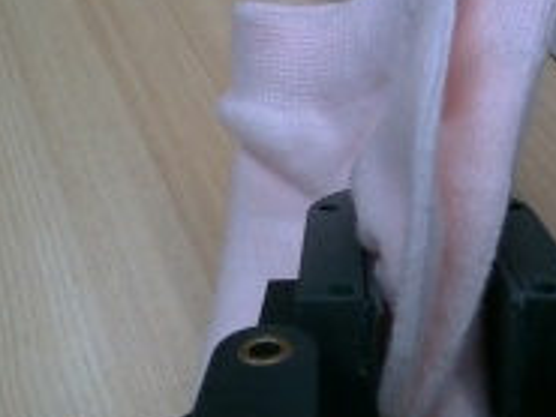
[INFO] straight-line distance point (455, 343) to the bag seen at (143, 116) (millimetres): bag not visible
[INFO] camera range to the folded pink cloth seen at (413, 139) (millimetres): 78
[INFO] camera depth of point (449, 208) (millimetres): 79
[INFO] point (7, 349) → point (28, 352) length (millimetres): 6
